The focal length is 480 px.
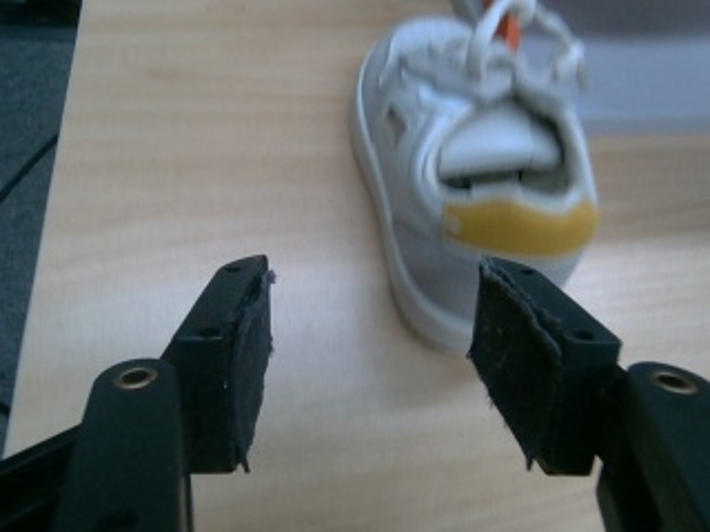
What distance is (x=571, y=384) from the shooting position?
75 mm

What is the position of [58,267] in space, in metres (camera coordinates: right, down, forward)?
(-0.113, 0.000, 0.177)

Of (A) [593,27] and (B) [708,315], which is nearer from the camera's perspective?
(B) [708,315]

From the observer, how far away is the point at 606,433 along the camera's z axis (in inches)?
2.92

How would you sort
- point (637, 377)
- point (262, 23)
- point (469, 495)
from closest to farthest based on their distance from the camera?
point (637, 377) < point (469, 495) < point (262, 23)

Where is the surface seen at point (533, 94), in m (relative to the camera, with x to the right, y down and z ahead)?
(0.059, -0.057, 0.162)

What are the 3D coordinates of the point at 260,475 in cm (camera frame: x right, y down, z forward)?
(-3.1, 6.8, 15.3)

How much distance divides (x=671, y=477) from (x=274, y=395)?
0.130 meters

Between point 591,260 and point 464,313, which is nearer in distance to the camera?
point 464,313

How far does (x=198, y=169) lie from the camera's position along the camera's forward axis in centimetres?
20.9

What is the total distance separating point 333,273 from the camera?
194 millimetres

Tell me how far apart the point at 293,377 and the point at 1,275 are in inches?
35.55

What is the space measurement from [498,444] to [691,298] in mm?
116

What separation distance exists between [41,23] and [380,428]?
1440 mm

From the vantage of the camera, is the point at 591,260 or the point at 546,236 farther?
the point at 591,260

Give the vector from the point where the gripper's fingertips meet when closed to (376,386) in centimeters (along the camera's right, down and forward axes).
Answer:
(0.4, 3.6, 6.0)

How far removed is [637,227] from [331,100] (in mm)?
158

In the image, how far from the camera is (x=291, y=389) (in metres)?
0.169

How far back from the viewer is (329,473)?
15.7 centimetres

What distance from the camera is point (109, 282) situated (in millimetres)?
177

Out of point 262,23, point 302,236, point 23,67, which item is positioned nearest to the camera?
point 302,236

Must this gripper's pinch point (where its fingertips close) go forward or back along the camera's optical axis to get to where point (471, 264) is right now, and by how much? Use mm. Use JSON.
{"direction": "forward", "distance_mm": 35}

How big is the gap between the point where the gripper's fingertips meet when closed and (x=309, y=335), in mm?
71

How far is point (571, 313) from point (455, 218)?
0.215 feet

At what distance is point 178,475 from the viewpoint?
5.1cm

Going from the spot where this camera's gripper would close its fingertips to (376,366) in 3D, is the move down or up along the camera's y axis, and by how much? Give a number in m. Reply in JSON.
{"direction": "down", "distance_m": 0.029}

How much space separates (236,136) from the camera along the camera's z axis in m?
0.222
